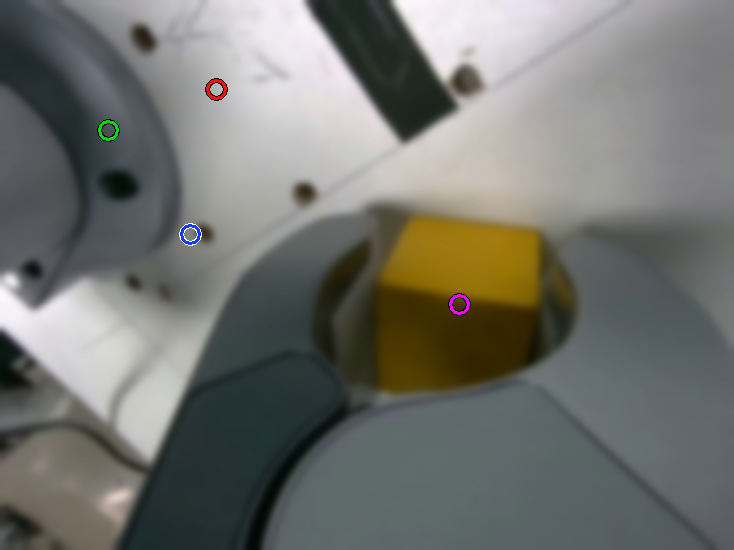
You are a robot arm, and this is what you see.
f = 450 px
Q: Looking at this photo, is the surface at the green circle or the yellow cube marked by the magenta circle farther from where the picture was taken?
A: I think the surface at the green circle.
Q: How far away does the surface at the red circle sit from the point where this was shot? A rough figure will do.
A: Roughly 14 cm from the viewpoint.
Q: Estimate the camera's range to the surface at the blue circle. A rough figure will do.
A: Maybe 18 cm.
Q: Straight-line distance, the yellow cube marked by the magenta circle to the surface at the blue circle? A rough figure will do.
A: Looks like 12 cm.
